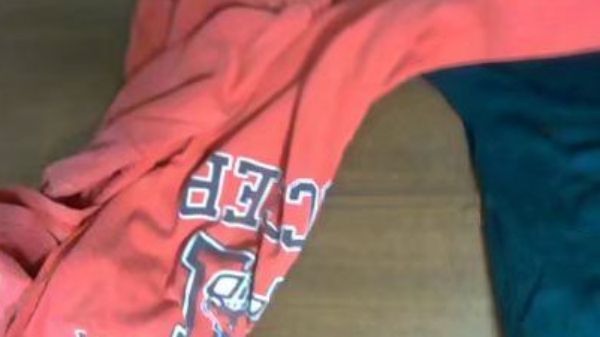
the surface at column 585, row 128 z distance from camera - 0.319 meters.
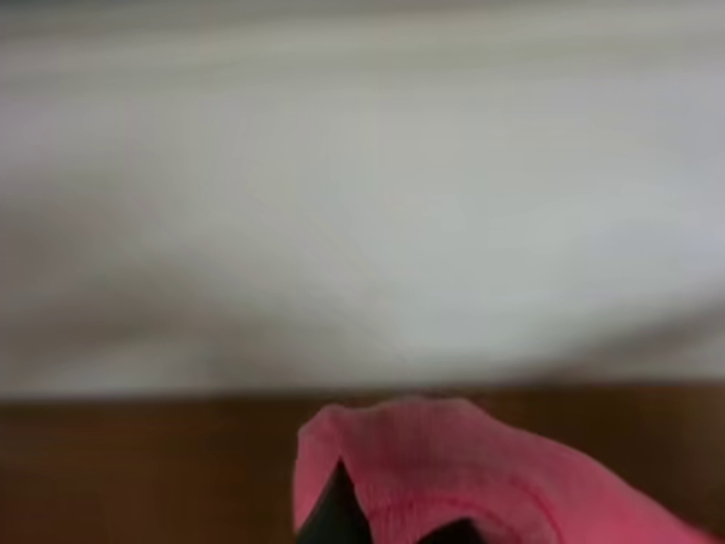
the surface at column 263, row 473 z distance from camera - 0.495 meters.
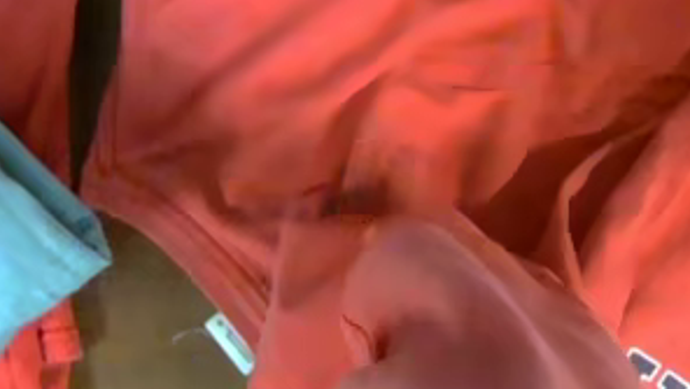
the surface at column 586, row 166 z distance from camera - 0.359 meters.
